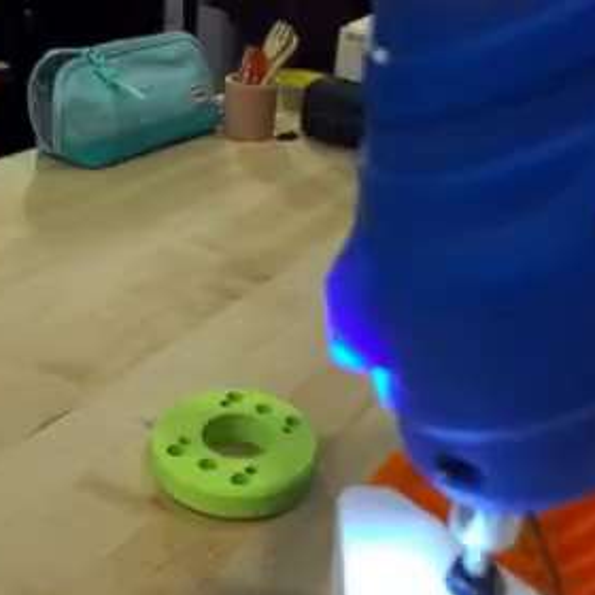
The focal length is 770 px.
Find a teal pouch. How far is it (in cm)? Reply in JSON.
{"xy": [120, 94], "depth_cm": 72.8}
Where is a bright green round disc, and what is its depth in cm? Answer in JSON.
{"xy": [232, 438], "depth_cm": 42.6}
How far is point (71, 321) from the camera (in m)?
0.512
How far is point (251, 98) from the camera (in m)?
0.828
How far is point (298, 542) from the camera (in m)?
0.379
